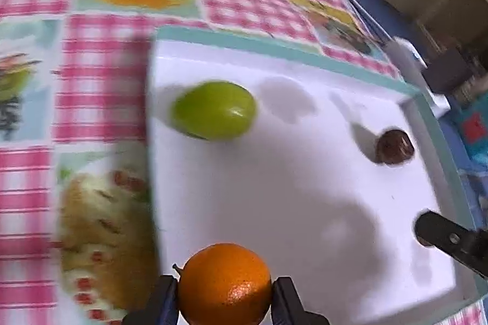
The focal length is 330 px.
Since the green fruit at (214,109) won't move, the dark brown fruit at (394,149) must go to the left in the image to meet it.
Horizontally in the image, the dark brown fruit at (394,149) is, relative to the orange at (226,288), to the right.
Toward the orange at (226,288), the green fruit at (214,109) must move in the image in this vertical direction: down.
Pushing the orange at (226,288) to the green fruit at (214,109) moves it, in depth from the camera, farther
